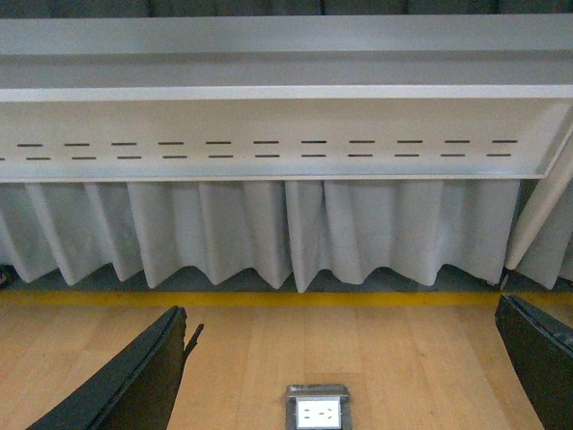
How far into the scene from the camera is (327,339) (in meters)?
0.833

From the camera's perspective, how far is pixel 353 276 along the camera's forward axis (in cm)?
92.6

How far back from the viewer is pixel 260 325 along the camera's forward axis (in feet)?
2.863

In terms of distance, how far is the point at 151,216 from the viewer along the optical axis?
0.859 m

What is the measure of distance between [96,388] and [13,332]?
1.043 m

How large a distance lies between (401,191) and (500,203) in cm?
21.2

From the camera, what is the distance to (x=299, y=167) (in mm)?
785

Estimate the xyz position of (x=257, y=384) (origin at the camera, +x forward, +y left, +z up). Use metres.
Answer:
(0.751, 0.057, -0.333)

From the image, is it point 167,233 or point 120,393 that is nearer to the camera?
point 120,393

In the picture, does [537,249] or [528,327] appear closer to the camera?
[528,327]

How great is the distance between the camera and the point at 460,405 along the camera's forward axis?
27.31 inches

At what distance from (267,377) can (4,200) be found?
721mm

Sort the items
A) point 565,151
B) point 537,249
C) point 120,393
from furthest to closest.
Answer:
point 537,249 > point 565,151 > point 120,393

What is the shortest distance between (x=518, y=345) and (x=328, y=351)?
765 millimetres

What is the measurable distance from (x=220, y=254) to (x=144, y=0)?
1.755ft

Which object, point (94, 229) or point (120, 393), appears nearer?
point (120, 393)

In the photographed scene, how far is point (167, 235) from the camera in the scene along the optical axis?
917mm

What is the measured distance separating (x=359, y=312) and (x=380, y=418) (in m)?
0.255

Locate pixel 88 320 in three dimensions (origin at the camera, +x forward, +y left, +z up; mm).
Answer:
(913, 470, -250)

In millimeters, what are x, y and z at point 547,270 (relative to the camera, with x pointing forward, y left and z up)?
(885, -617, -130)

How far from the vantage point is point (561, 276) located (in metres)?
0.928

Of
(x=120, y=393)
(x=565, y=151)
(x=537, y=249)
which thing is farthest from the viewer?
(x=537, y=249)

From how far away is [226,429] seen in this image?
67.3 cm
